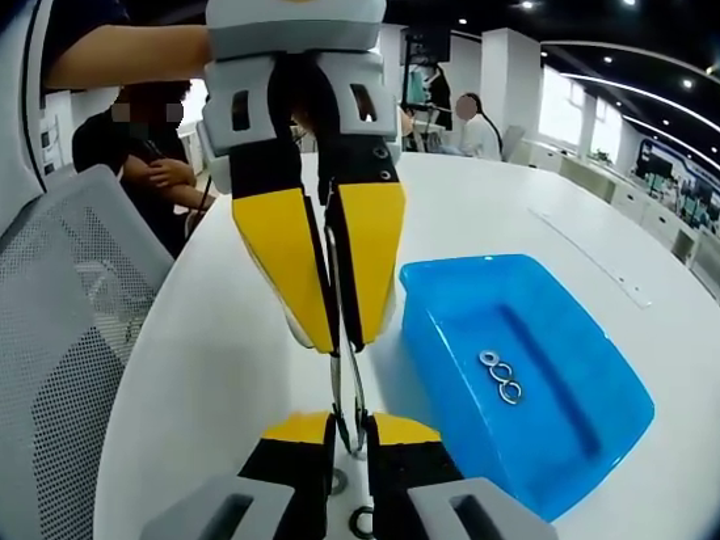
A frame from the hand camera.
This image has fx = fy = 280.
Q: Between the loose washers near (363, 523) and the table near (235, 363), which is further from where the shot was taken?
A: The table
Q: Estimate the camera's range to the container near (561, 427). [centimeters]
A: About 12.5 cm
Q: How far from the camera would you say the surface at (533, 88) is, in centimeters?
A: About 296.4 cm
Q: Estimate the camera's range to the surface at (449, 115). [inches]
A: About 86.6 in
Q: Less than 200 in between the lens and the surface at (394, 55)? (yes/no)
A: Yes
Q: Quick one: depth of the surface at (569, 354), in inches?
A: About 6.0 in
